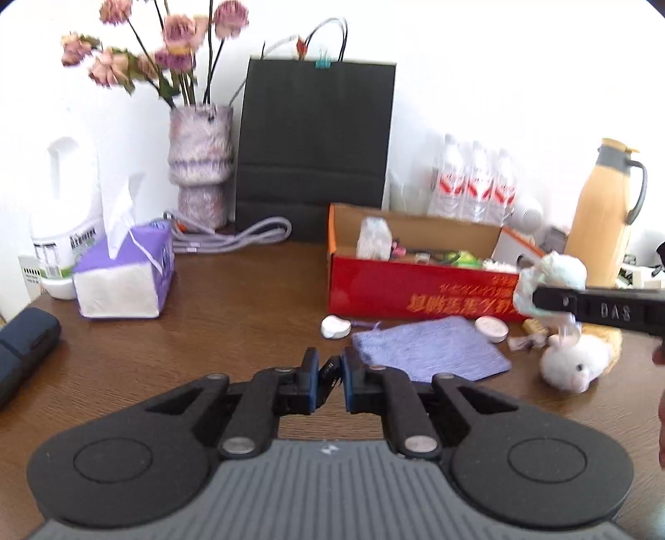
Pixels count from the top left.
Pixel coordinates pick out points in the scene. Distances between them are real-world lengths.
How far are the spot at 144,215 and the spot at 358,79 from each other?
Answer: around 55.6 cm
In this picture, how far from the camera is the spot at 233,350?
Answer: around 27.1 cm
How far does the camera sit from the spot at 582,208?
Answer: around 45.6 cm
